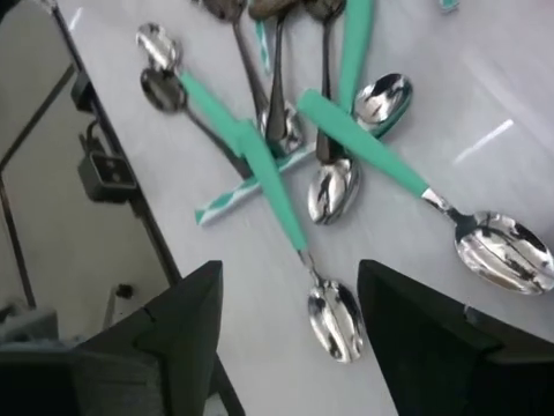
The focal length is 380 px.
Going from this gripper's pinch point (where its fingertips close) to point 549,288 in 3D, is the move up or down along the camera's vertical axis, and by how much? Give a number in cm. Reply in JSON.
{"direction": "down", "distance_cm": 2.6}

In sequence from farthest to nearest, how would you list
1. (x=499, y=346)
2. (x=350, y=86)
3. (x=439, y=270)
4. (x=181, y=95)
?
(x=181, y=95) > (x=350, y=86) > (x=439, y=270) > (x=499, y=346)

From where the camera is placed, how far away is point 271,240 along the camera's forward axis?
31.0 cm

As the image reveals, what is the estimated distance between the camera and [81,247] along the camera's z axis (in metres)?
1.73

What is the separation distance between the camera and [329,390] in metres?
0.28

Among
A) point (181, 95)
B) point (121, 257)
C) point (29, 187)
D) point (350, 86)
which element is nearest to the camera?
point (350, 86)

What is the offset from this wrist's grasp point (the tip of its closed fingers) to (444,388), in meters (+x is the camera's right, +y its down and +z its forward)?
(0.027, 0.013, -0.041)

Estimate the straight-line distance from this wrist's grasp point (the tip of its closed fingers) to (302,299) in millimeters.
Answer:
191

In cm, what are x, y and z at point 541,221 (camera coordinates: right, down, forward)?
(15.5, 0.8, 22.9)

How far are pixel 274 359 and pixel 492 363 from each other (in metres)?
0.27

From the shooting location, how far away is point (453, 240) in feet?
0.82

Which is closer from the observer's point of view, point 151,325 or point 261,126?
point 151,325

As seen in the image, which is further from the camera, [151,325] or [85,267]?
[85,267]

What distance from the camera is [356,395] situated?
0.27 m

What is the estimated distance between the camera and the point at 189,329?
0.07 m

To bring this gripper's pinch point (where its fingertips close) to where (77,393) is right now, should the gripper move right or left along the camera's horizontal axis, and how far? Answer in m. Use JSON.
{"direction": "left", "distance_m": 0.022}

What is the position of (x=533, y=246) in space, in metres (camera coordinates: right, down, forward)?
(0.145, 0.022, 0.220)

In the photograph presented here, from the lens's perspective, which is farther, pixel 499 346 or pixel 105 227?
pixel 105 227

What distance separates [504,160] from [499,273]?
0.07 m

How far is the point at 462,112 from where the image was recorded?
25.3 cm

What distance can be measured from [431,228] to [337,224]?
64mm

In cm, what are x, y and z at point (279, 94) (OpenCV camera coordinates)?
(0.2, -9.3, 30.5)

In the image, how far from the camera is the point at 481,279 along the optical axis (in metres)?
0.24

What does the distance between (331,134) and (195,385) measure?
22.3 centimetres

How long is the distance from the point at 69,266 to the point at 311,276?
1.81 metres

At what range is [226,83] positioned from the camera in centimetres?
34.5

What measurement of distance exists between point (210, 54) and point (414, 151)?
0.700 feet
